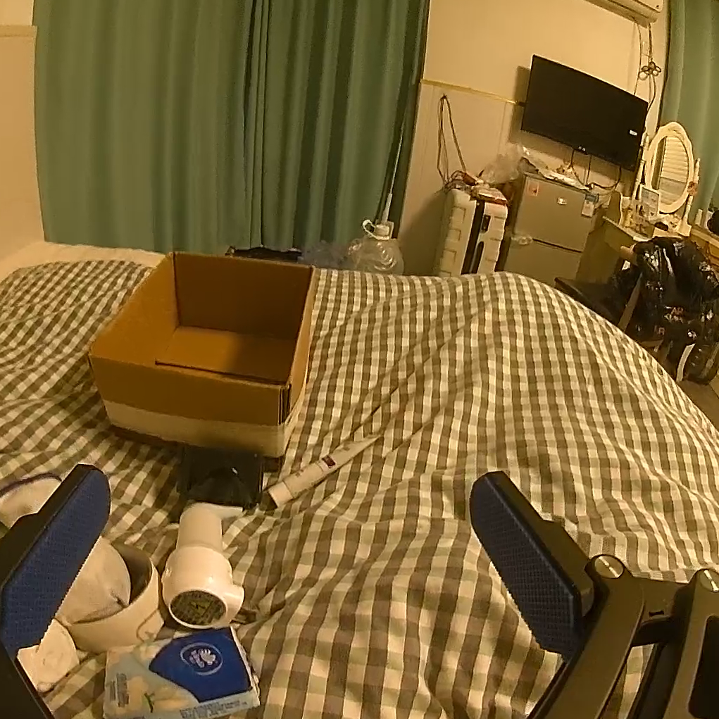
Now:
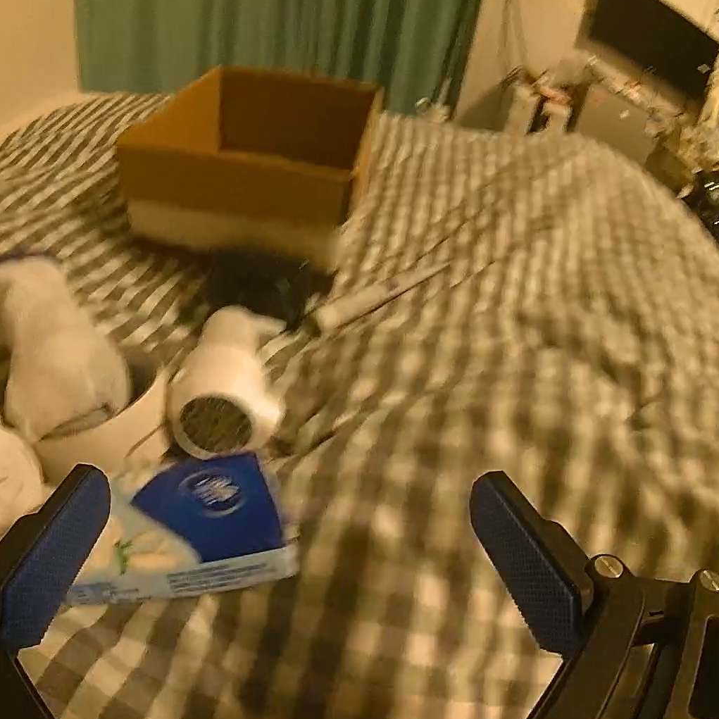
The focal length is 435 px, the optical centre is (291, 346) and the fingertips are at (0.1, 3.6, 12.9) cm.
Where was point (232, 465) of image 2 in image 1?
[213, 639]
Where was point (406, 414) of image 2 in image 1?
[335, 589]
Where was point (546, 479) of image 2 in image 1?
[437, 631]
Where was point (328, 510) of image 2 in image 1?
[278, 663]
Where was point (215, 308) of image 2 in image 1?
[186, 501]
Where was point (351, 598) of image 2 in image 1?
[298, 716]
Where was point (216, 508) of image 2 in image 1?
[205, 669]
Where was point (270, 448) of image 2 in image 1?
[238, 617]
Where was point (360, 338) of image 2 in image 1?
[302, 524]
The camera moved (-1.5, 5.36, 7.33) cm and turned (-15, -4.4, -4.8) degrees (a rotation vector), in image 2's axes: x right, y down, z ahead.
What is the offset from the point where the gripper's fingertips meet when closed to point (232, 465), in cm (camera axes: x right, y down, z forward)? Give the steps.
Match in image 1: (213, 639)
Lens distortion: too large to triangulate
Estimated depth ≈ 14.8 cm
Right of the camera ≈ -2.1 cm
Down from the camera ≈ 4.2 cm
Offset = (right, down, depth) - fingertips = (-2.1, 4.2, 14.8) - (0.1, 3.6, 12.9) = (-2.2, 0.6, 1.9) cm
If I closed now, would that point be between the fingertips? no
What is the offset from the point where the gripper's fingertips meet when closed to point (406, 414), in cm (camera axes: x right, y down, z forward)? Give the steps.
Match in image 1: (335, 589)
Lens distortion: noticeable, but triangulation still works here
With the camera's turn undone = (335, 589) rotated by (15, 4.4, 4.8) degrees = (349, 461)
Parallax in x = 349 - 406 = -57 px
Pixels from centre = 349 - 291 = 58 px
Depth = (focal length × move right - pixels from centre × move ahead) / parallax = (435 × (-1.5) - 58 × 7.33) / (-57) = (-652.5 - 425.14) / (-57) = -1077.64 / (-57) = 18.9 cm
Right of the camera ≈ 5.1 cm
Down from the camera ≈ 3.1 cm
Offset = (right, down, depth) - fingertips = (5.1, 3.1, 18.9) - (0.1, 3.6, 12.9) = (5.0, -0.5, 6.0) cm
If I closed now, would that point be between the fingertips? no
